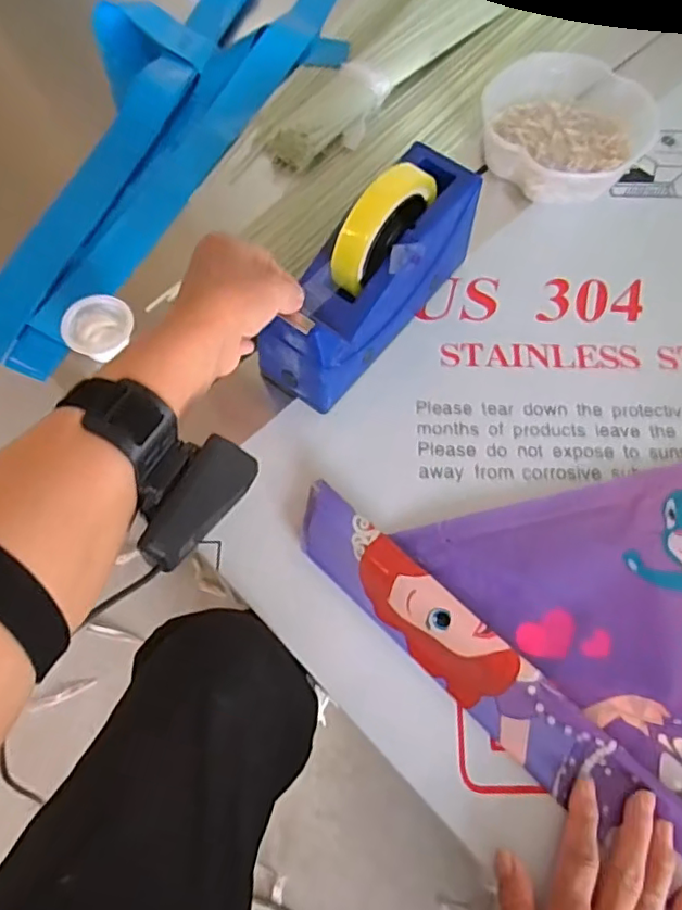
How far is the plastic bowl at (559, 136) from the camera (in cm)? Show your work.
Endpoints: (482, 127), (659, 127)
Real size ≈ 17.3 cm
Size in the image = 659 − 482 = 177 px
Focal length ≈ 640 px
Depth = focal length × real size ÷ size in the image = 640 × 17.3 ÷ 177 = 62.6 cm
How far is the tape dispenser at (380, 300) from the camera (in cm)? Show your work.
Endpoints: (464, 168), (273, 386)
Real size ≈ 22.1 cm
Size in the image = √((464 − 273)² + (386 − 168)²) = 290 px
Depth = focal length × real size ÷ size in the image = 640 × 22.1 ÷ 290 = 48.8 cm
